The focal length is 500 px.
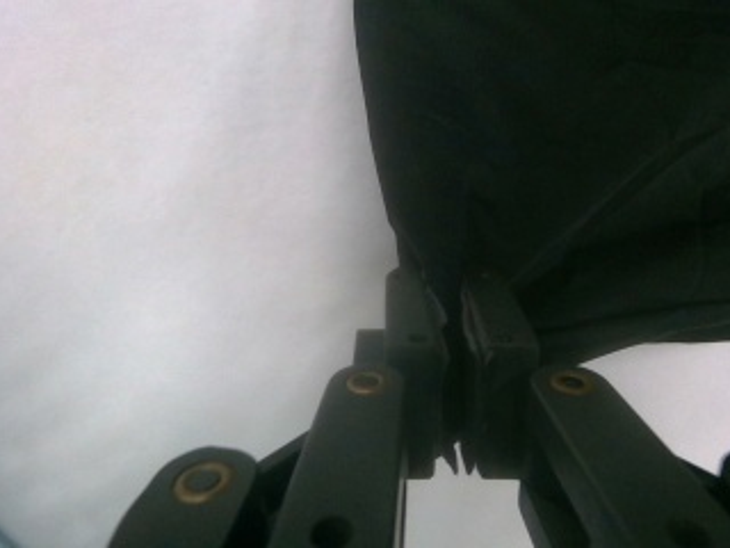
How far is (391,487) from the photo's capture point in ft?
0.18

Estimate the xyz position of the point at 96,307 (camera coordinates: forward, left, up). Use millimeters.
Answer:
(151, 79, -10)

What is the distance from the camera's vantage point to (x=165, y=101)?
149 mm

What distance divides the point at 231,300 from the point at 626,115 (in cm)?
14.6

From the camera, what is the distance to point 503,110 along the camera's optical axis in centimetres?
16.0

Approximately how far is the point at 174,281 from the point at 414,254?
2.91 inches

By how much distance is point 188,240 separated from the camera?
0.503 ft

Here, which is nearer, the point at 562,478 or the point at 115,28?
the point at 562,478

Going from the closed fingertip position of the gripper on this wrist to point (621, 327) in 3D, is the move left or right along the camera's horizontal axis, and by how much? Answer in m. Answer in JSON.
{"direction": "right", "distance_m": 0.073}

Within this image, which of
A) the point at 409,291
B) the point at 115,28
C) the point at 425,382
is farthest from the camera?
the point at 115,28

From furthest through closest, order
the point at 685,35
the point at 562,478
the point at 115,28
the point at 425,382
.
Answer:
the point at 685,35, the point at 115,28, the point at 425,382, the point at 562,478

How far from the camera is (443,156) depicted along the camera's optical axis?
156 millimetres

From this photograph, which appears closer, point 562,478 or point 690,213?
point 562,478

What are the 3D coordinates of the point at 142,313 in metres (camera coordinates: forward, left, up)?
(0.153, 0.067, -0.012)

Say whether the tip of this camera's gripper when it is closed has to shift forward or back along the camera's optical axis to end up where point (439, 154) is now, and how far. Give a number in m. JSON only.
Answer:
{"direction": "forward", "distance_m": 0.043}

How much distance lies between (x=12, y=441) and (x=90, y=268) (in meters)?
0.06

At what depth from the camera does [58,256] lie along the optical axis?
14.9cm

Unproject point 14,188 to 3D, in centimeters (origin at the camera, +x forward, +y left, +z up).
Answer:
(14.5, 9.9, 2.4)

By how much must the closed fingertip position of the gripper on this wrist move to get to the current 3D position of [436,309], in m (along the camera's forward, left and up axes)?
(-0.005, 0.000, 0.000)

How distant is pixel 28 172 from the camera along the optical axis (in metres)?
0.15

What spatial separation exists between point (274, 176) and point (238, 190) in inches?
0.47

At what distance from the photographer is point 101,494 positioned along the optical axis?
15.6 cm

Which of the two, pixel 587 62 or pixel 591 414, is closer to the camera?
pixel 591 414

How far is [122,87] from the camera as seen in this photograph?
0.483 feet

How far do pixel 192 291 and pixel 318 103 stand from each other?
0.229 feet

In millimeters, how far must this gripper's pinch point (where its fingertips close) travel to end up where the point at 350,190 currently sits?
61
